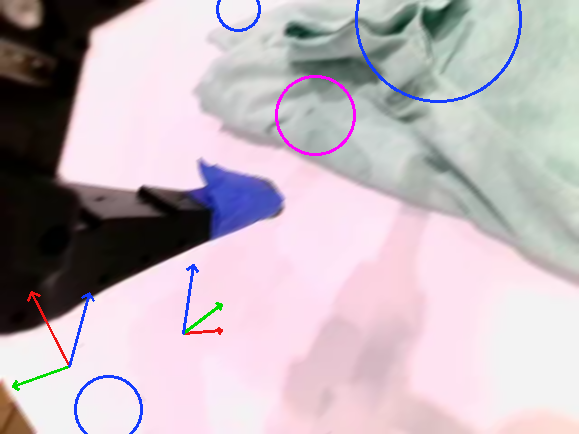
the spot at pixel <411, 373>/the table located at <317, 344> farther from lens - the table located at <317, 344>
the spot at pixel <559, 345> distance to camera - 114 mm
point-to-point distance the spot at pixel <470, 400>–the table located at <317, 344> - 66 mm
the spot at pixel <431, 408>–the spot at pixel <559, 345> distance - 48 mm
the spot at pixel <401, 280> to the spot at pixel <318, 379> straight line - 59 mm
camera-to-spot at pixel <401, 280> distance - 148 mm
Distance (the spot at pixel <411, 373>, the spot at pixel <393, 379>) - 8 mm
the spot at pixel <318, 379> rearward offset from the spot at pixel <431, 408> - 30 mm
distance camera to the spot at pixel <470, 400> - 125 mm
